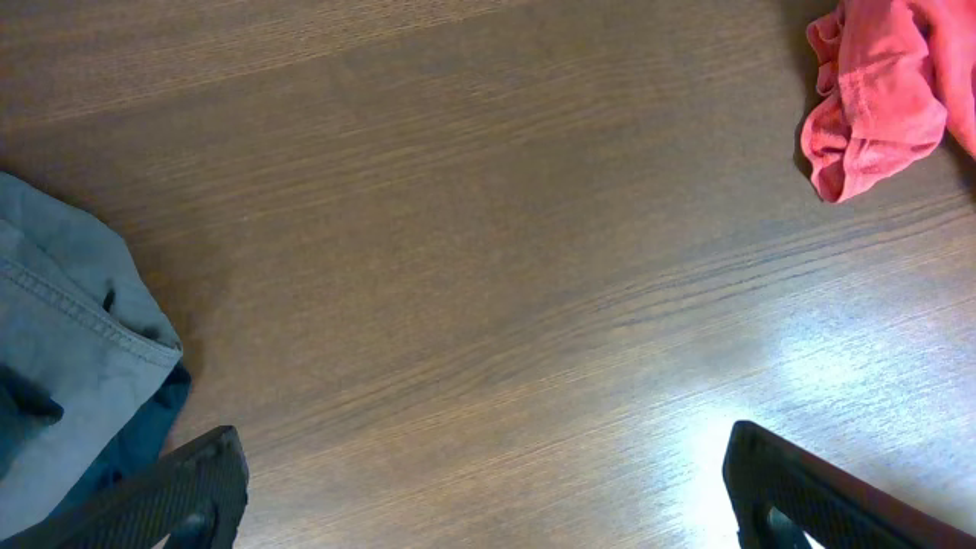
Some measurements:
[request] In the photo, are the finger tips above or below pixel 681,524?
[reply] The finger tips appear above pixel 681,524 in the photo.
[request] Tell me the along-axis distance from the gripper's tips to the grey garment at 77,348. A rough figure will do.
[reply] It's 17 centimeters.
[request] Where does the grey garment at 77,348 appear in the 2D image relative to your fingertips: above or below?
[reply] In the 2D image, the grey garment at 77,348 is above the fingertips.
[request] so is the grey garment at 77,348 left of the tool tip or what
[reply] Yes.
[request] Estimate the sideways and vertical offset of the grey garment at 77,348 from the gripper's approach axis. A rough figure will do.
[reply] It's 24 centimeters left and 9 centimeters down.
